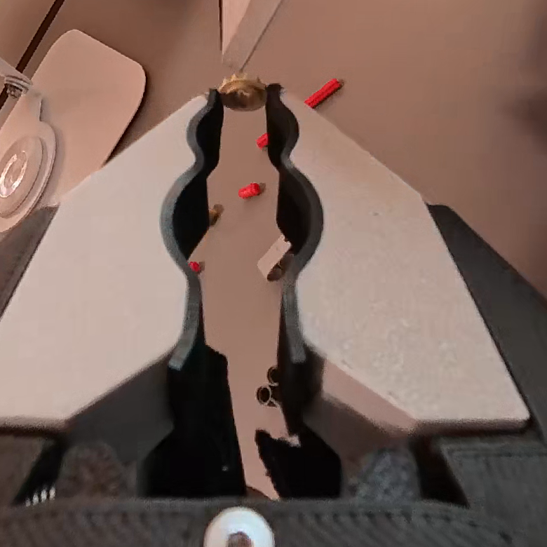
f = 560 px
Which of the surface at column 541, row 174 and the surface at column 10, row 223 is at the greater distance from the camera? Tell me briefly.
The surface at column 10, row 223, by depth.

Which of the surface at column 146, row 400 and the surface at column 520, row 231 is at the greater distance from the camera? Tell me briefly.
The surface at column 520, row 231, by depth.

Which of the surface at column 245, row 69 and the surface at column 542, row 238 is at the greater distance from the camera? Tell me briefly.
The surface at column 245, row 69, by depth.

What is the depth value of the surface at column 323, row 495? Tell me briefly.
20.8 centimeters or so.

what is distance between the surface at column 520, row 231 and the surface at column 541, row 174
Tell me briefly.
Approximately 2.0 centimeters.

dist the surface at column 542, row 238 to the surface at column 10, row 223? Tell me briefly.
About 32.9 centimeters.

